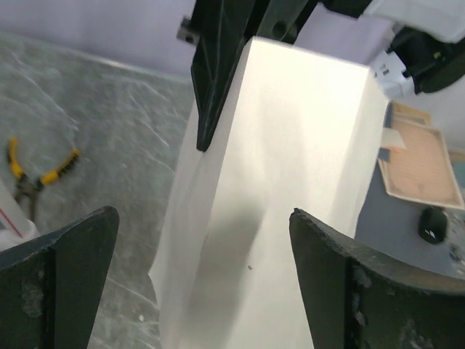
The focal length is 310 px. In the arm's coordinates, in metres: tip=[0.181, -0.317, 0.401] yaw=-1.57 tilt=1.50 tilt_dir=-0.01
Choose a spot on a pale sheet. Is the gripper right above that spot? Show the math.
Pale sheet: at (289, 158)
Where the gripper would land: (185, 252)
Offset right in the picture ≈ 0.046 m
Offset up in the picture ≈ 0.036 m
Picture right, in the arm's axes = (cos(yaw), sin(yaw)) = (cos(-1.57), sin(-1.57)) = (0.001, -1.000)
Picture up, in the arm's axes = (-sin(yaw), cos(yaw)) = (1.000, 0.001)
Move = offset right · picture right + offset up · picture up = 0.046 · (0.001, -1.000) + 0.036 · (1.000, 0.001) = (0.036, -0.046) m
Goal = tip + move = (0.181, -0.317) + (0.036, -0.046) = (0.217, -0.363) m
Distance to move = √(0.036² + (-0.046)²) = 0.058 m
Lined up (within 0.02 m)? 0.058 ≥ 0.02, so no
